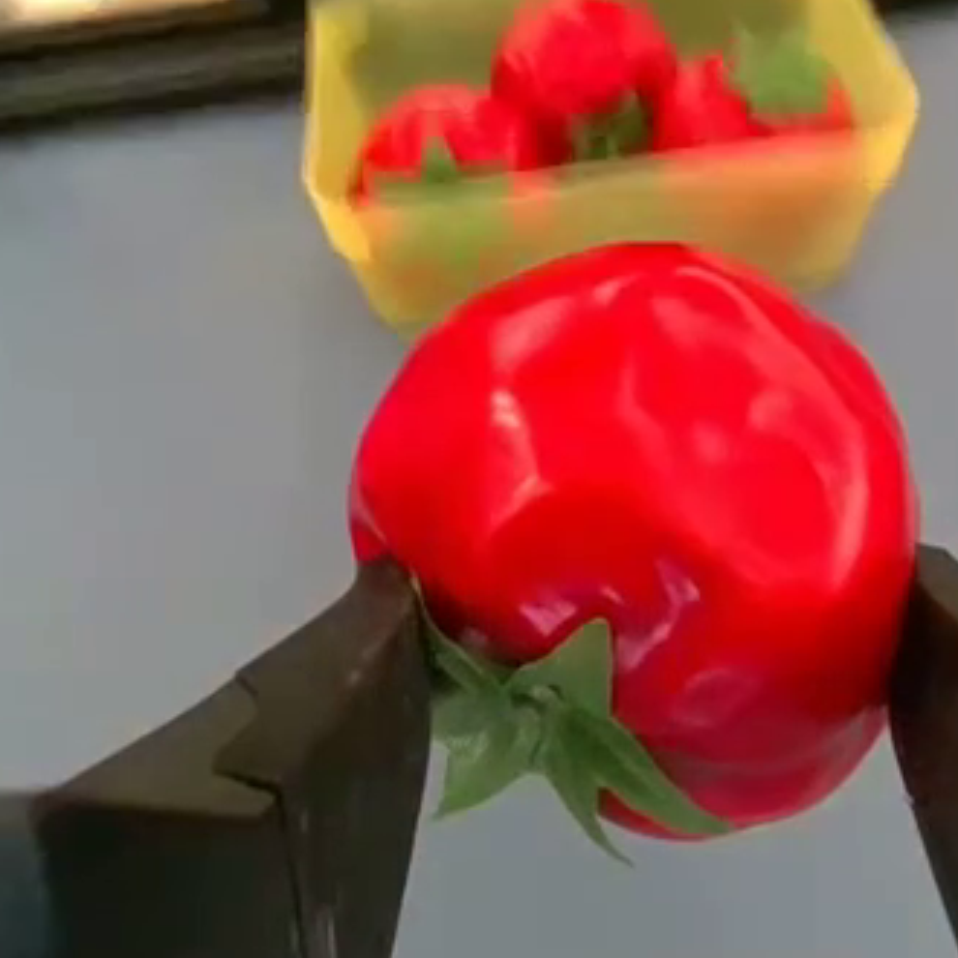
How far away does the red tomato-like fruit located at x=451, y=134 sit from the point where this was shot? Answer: approximately 31.5 cm
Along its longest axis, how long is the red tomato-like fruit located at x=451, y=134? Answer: approximately 5.8 cm
